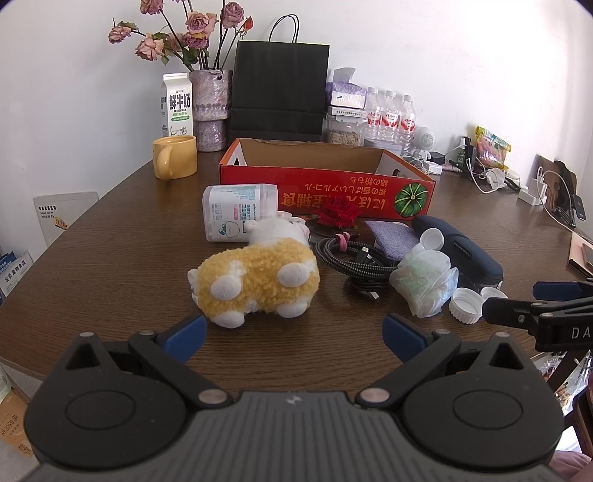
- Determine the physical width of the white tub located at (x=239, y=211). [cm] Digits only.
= 8.3
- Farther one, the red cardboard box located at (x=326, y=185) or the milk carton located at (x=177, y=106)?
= milk carton
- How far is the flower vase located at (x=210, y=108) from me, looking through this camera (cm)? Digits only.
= 65.6
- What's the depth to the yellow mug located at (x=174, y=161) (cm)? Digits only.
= 49.4
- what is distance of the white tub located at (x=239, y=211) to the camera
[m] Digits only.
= 0.296
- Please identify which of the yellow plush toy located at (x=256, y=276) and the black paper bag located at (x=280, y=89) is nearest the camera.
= yellow plush toy
